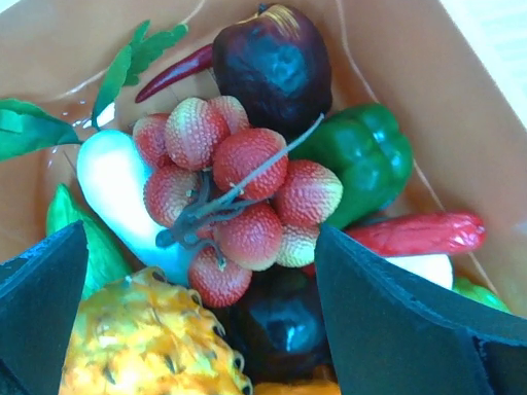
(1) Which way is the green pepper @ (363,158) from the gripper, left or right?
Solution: Right
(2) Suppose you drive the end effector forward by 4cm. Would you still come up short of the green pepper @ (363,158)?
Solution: Yes
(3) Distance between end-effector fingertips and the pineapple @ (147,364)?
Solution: ~83mm
